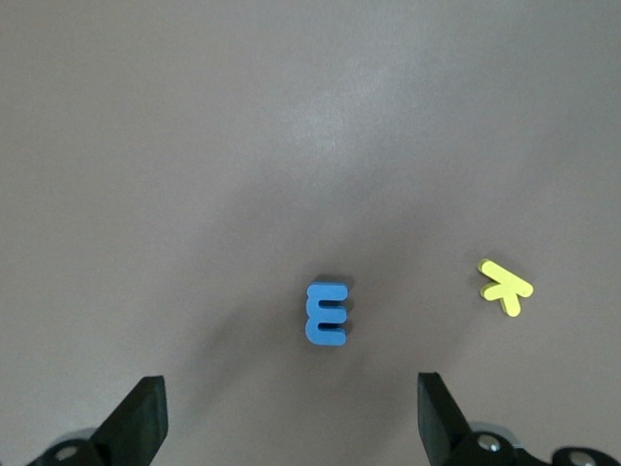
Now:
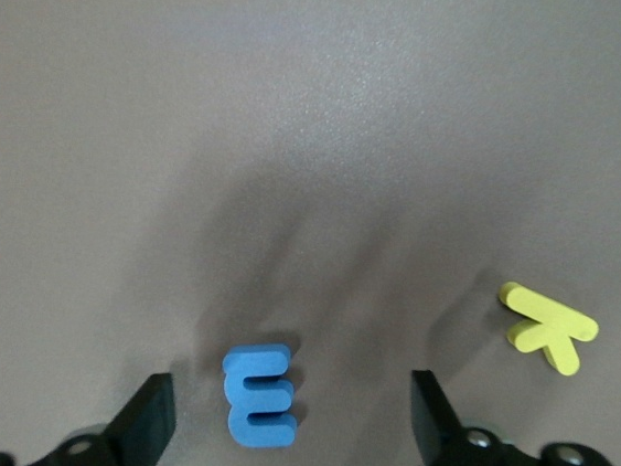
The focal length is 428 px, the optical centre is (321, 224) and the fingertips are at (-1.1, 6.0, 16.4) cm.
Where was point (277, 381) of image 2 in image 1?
[338, 305]
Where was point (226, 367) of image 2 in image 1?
[309, 292]
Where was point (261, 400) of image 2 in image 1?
[328, 315]
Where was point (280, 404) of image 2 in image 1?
[339, 319]
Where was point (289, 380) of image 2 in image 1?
[344, 306]
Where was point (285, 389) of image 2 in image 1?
[343, 309]
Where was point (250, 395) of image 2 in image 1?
[321, 311]
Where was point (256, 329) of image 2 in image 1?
[325, 272]
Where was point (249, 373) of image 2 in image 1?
[322, 298]
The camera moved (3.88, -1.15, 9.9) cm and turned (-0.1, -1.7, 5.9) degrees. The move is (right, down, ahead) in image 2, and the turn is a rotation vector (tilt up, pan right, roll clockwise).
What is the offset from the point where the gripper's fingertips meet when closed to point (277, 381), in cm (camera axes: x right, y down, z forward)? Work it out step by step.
In image 1: (338, 305)
Lens distortion: small
With the camera's turn undone = (338, 305) rotated by (0.1, 1.7, -5.9) degrees = (359, 302)
Shift in x = 359 - 277 = 82 px
Pixels from centre = 359 - 321 = 38 px
Depth = (focal length × move right - pixels from centre × move ahead) / shift = (428 × 3.88 - 38 × 9.9) / 82 = (1660.64 - 376.2) / 82 = 1284.44 / 82 = 15.7 cm
Right of the camera = (x - centre x) × depth / focal length = (277 - 321) × 15.7 / 428 = -1.6 cm
Down from the camera = (y - centre y) × depth / focal length = (381 - 224) × 15.7 / 428 = 5.8 cm
Offset = (right, down, depth) - fingertips = (-1.6, 5.8, 15.7) - (-1.1, 6.0, 16.4) = (-0.5, -0.2, -0.7) cm
Between the fingers? yes
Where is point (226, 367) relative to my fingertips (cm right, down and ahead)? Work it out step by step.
In image 1: (309, 292)
Lens distortion: small
With the camera's turn undone = (309, 292) rotated by (0.1, 1.7, -5.9) degrees = (329, 291)
Shift in x = 329 - 226 = 103 px
Pixels from centre = 329 - 321 = 8 px
Depth = (focal length × move right - pixels from centre × move ahead) / shift = (428 × 3.88 - 8 × 9.9) / 103 = (1660.64 - 79.2) / 103 = 1581.44 / 103 = 15.4 cm
Right of the camera = (x - centre x) × depth / focal length = (226 - 321) × 15.4 / 428 = -3.4 cm
Down from the camera = (y - centre y) × depth / focal length = (367 - 224) × 15.4 / 428 = 5.1 cm
Offset = (right, down, depth) - fingertips = (-3.4, 5.1, 15.4) - (-1.1, 6.0, 16.4) = (-2.3, -0.9, -1.0) cm
Between the fingers? maybe
